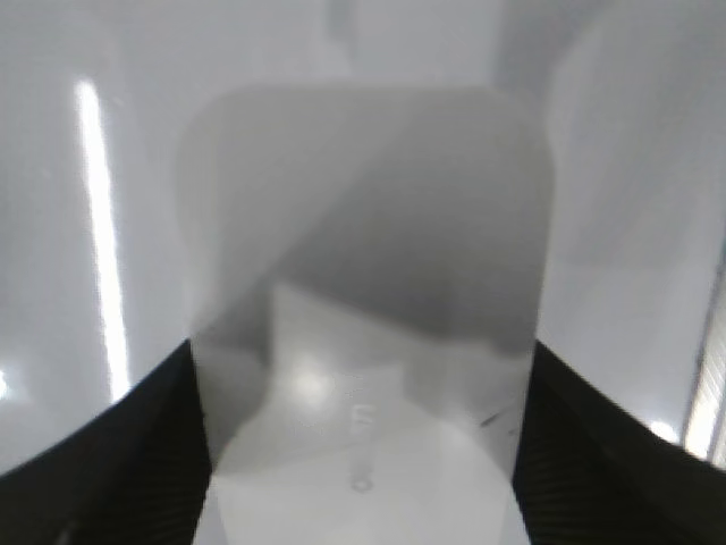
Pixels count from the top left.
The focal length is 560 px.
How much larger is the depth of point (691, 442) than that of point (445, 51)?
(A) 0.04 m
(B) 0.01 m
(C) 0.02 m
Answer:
A
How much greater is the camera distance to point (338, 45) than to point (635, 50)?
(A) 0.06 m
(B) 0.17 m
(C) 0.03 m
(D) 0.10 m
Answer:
C
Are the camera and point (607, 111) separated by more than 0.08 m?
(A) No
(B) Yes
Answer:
B
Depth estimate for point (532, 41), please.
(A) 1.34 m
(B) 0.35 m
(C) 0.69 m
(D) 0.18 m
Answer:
D
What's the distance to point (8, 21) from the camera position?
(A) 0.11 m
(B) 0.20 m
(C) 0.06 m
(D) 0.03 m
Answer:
B
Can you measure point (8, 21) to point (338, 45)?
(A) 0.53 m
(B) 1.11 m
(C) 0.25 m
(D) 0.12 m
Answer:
D
